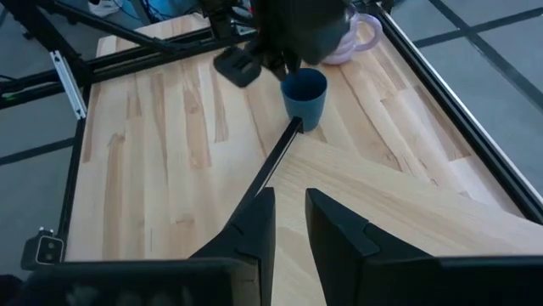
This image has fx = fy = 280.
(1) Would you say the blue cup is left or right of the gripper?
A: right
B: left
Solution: A
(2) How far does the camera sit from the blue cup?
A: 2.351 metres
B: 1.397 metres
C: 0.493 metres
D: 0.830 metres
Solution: C
